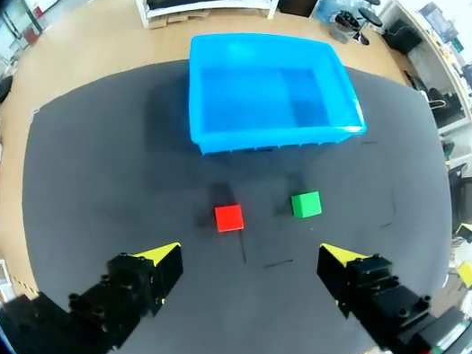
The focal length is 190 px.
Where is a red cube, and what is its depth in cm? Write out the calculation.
Location: (229, 218)
Edge pixels: (227, 205), (231, 231)
Span in pixels = √((231 - 227)² + (231 - 205)²) = 26 px
Actual span ≈ 3.1 cm
Distance = focal length · actual span / span in pixels = 190 · 3.1 / 26 = 22.7 cm
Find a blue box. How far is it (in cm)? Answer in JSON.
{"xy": [268, 91], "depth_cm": 27.8}
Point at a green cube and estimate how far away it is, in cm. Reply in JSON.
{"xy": [306, 203], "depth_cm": 23.2}
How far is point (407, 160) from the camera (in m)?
0.32
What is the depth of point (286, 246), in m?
0.25
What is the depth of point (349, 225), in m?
0.27
